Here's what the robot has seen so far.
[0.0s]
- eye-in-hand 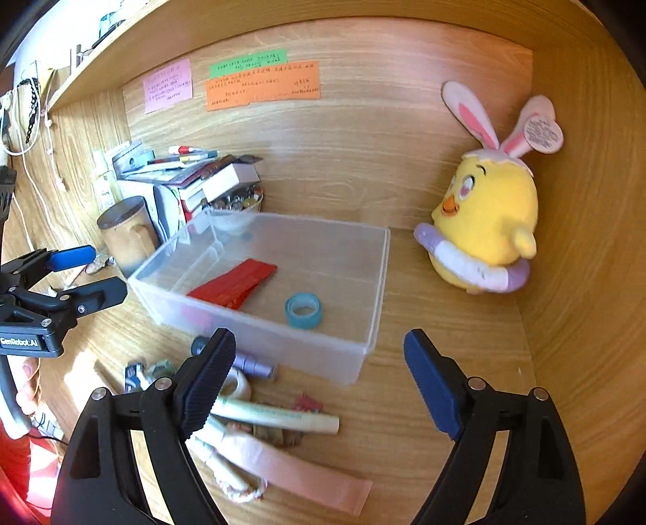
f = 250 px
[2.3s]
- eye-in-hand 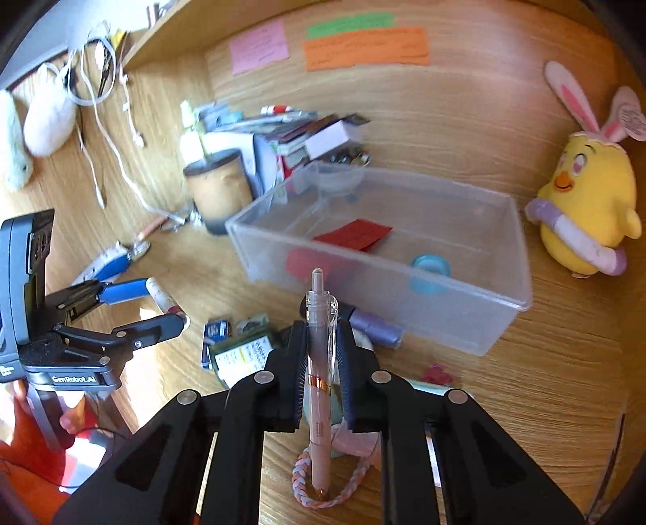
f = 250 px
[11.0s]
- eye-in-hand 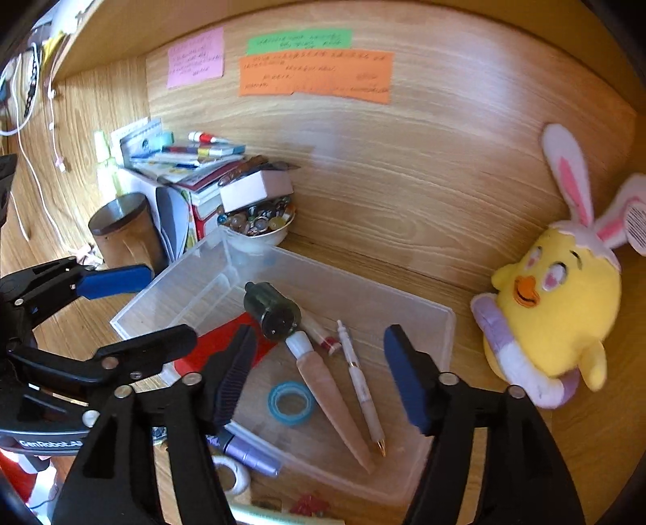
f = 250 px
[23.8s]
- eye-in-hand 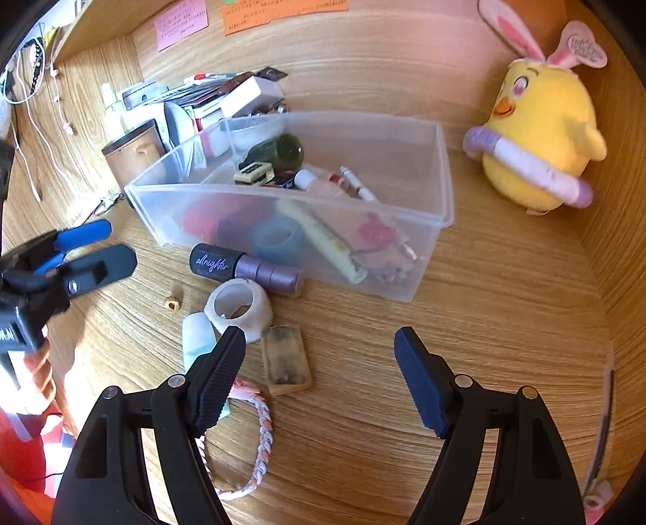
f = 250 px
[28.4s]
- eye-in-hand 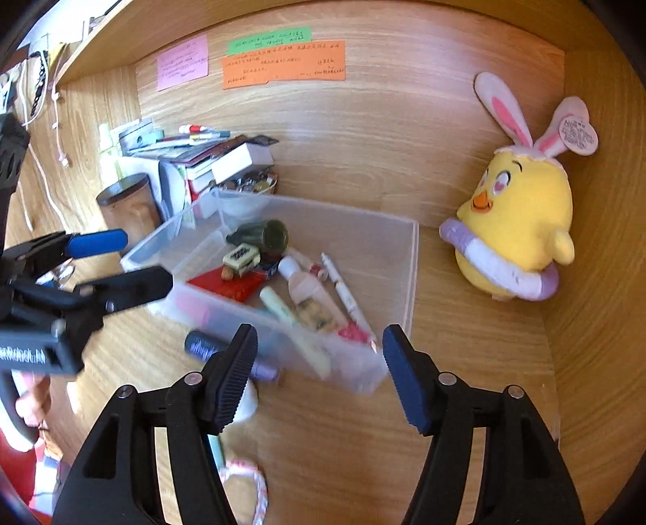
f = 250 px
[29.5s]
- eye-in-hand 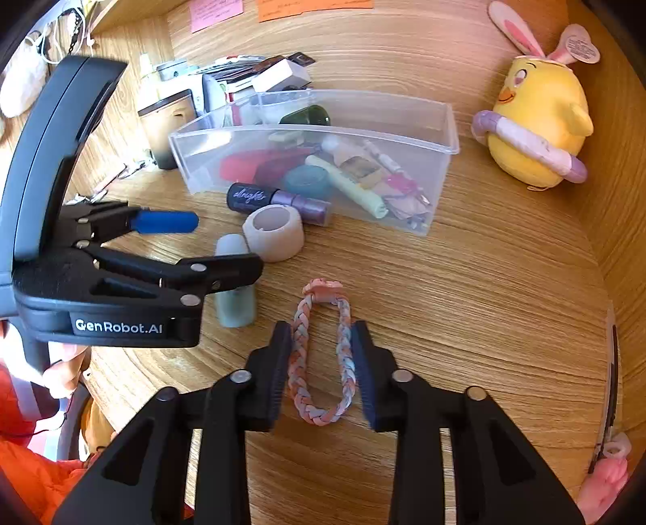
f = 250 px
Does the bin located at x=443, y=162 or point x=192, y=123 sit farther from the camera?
point x=192, y=123
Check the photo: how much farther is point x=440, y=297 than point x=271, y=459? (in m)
0.050
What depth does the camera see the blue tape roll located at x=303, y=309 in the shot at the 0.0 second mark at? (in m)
0.274
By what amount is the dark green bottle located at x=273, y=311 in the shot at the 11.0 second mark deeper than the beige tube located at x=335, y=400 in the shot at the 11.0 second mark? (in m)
0.029
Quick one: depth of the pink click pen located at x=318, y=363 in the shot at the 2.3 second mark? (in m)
0.107
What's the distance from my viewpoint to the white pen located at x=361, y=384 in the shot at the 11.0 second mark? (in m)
0.204
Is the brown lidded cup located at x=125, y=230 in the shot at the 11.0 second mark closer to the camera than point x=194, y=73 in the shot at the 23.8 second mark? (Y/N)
Y.
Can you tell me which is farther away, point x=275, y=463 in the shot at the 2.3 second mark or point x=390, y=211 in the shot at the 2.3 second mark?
point x=390, y=211 in the shot at the 2.3 second mark
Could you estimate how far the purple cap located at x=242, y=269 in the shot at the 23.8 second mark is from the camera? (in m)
0.164
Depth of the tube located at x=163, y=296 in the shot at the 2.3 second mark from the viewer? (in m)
0.177
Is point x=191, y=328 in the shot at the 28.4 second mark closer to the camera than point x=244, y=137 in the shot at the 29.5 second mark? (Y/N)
N.
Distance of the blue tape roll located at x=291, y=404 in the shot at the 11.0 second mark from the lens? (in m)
0.196
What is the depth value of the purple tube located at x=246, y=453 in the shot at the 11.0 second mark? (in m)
0.148
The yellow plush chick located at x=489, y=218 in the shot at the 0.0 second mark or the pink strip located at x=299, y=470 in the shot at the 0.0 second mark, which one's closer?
pink strip
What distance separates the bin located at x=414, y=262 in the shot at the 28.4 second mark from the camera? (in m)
0.191
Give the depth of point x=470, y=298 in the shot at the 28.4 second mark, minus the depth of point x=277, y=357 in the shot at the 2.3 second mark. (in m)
0.168
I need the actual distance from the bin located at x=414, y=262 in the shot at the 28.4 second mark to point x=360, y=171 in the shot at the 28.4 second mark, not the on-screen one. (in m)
0.217
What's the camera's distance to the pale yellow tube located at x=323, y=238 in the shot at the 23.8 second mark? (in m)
0.138
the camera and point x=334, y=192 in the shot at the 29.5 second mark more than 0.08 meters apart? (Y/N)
Y.
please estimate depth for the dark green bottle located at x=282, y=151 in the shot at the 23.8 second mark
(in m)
0.231
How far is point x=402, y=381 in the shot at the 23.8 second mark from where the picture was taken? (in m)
0.124
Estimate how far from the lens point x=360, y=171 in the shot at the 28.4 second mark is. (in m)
0.354
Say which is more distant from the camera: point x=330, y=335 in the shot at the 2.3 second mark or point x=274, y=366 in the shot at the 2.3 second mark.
point x=330, y=335 in the shot at the 2.3 second mark
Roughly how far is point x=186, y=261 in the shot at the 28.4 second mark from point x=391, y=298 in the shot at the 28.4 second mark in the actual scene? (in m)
0.246
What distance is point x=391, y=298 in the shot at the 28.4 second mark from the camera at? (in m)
0.258
